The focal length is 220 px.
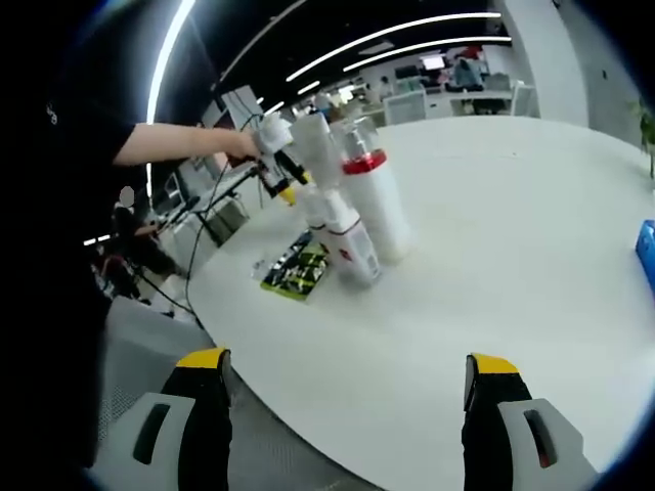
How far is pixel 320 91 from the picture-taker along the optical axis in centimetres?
399.7

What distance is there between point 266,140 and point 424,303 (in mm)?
382

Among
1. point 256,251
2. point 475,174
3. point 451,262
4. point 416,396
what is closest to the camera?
point 416,396

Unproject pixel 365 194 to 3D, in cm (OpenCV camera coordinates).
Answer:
(2.4, -5.8, 20.3)

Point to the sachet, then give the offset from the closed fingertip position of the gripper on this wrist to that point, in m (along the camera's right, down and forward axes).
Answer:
[296, 267], offset (-0.080, -0.035, 0.199)

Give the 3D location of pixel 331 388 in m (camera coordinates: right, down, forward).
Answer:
(-0.009, 0.121, 0.167)

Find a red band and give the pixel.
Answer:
(365,163)

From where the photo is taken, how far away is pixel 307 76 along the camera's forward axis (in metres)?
3.706

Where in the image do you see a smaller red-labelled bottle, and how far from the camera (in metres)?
[345,242], 0.203 metres

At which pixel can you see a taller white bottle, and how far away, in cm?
(310, 145), 20.9 cm

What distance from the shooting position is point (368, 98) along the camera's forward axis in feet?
12.968

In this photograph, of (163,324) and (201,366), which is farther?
(163,324)

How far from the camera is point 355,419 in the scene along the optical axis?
0.137m

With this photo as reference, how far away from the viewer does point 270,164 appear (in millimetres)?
400

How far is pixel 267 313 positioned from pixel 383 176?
0.738 ft

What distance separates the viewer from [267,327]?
255mm

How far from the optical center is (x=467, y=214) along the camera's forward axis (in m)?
0.265

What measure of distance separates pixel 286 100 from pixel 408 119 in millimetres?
4047

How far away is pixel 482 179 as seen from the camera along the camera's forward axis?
12.33 inches

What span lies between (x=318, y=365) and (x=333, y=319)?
0.055 m

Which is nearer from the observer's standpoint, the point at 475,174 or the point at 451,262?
the point at 451,262
